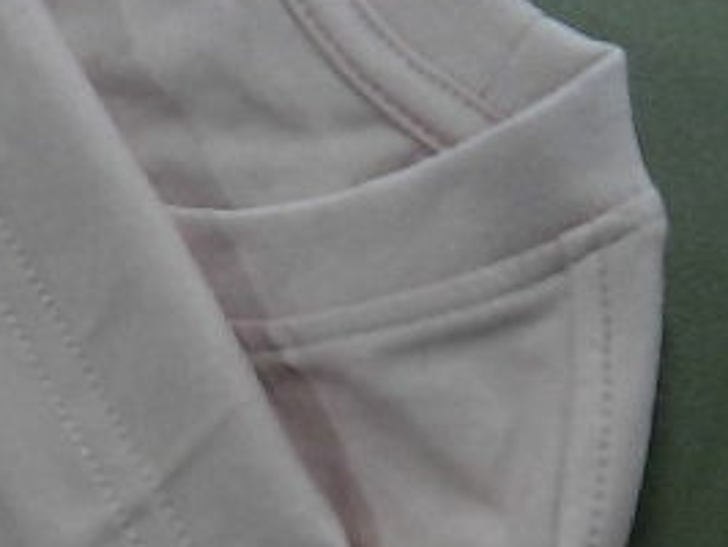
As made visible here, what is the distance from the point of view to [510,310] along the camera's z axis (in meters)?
0.18

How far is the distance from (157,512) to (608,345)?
0.216 ft

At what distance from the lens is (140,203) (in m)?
0.18

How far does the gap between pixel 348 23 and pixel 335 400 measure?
5.4 cm

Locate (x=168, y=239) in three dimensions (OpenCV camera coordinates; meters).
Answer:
(-0.028, -0.005, 0.180)

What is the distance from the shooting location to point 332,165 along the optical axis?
182 millimetres

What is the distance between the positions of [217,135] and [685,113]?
6.6cm

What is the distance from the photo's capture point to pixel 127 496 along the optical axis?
173 millimetres

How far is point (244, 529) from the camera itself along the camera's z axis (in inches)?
6.69

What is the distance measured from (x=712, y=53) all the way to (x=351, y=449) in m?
0.07

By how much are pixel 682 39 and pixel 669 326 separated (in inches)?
1.57

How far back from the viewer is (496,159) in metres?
0.18

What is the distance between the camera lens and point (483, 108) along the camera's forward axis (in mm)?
180

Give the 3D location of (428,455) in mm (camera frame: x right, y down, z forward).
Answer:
(9, 25, 174)

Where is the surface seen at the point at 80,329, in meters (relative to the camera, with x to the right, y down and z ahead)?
(-0.040, 0.008, 0.179)

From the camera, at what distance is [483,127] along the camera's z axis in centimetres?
18.0

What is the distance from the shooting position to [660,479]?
0.563 ft

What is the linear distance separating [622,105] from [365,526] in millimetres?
68

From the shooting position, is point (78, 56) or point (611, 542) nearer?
point (611, 542)
